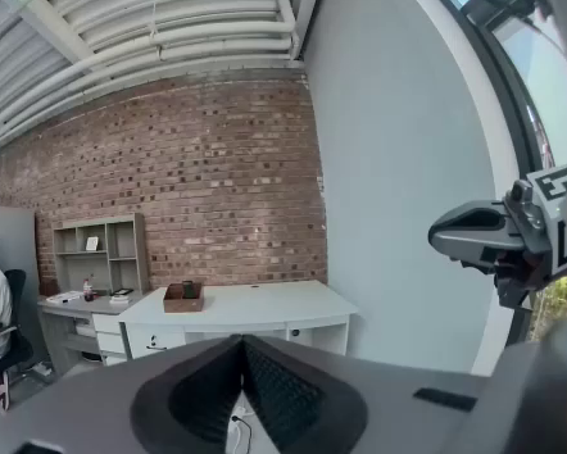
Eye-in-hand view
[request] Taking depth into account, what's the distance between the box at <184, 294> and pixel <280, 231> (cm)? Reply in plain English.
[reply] Taking depth into account, the box at <184, 294> and pixel <280, 231> are 80.4 centimetres apart.
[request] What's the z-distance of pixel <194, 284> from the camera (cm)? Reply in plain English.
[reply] Looking through the camera, pixel <194, 284> is about 96.5 centimetres away.
